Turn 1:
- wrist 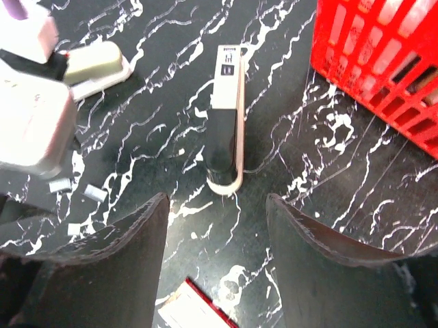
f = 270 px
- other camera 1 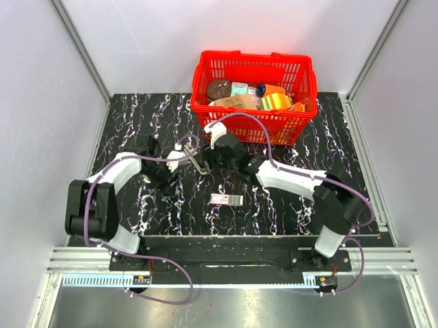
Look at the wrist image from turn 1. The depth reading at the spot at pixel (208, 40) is 31.6 cm.
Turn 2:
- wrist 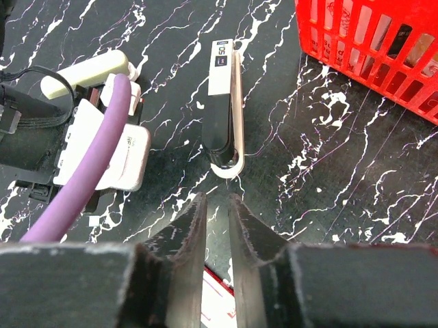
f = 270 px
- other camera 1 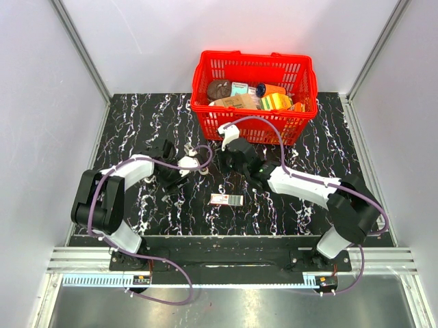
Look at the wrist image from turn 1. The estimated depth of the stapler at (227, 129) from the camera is 23.2 cm.
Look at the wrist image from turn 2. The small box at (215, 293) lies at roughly 26.1 cm from the camera.
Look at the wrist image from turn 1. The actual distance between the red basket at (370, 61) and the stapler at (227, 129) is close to 12.6 cm.
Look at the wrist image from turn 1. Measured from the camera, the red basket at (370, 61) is 20.9 cm away.
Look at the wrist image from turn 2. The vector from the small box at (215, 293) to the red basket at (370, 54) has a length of 26.0 cm.
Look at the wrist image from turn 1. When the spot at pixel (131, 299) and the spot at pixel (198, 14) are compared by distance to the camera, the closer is the spot at pixel (131, 299).
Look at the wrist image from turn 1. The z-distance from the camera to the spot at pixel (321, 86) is 29.0 cm.
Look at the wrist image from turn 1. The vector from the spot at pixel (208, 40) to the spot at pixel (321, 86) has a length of 14.0 cm.
